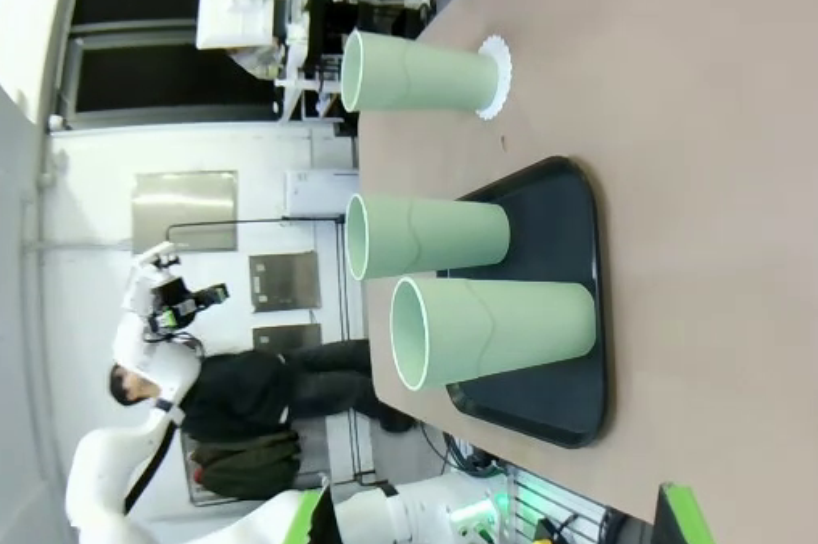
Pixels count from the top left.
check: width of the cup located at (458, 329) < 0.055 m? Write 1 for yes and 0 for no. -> 0
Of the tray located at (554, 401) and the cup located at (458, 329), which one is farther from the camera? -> tray
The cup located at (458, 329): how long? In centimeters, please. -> 17.1
